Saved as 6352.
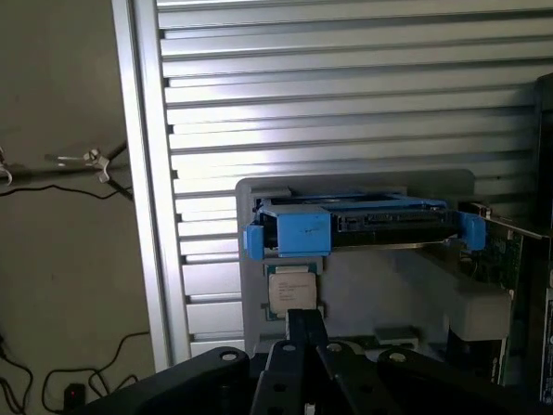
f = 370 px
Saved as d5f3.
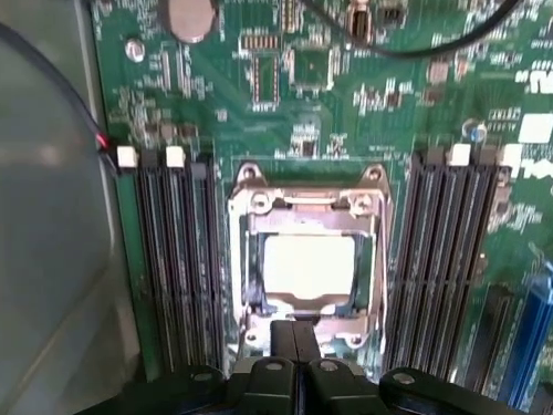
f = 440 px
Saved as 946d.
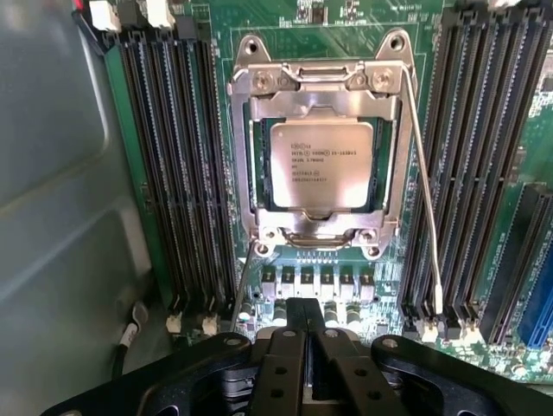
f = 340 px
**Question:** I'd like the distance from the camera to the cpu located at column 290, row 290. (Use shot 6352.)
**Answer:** about 32.1 cm

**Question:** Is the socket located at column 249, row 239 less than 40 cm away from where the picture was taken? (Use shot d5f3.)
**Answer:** yes

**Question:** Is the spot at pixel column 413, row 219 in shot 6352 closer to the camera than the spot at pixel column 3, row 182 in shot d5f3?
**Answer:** no

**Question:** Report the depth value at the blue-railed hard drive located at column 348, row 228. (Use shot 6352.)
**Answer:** about 18.1 cm

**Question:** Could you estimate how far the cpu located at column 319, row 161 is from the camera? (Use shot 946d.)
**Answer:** about 14.5 cm

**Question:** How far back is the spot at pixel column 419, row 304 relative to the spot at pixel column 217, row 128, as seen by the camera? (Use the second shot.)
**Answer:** about 3.1 cm

